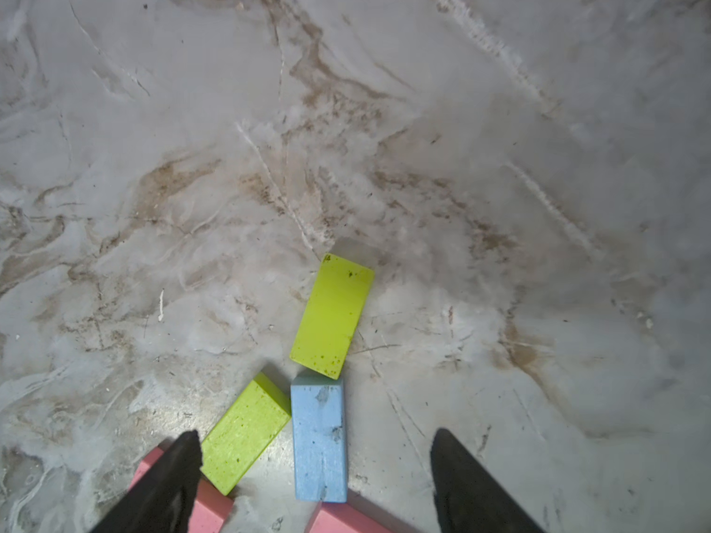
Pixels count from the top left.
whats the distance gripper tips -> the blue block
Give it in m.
0.090

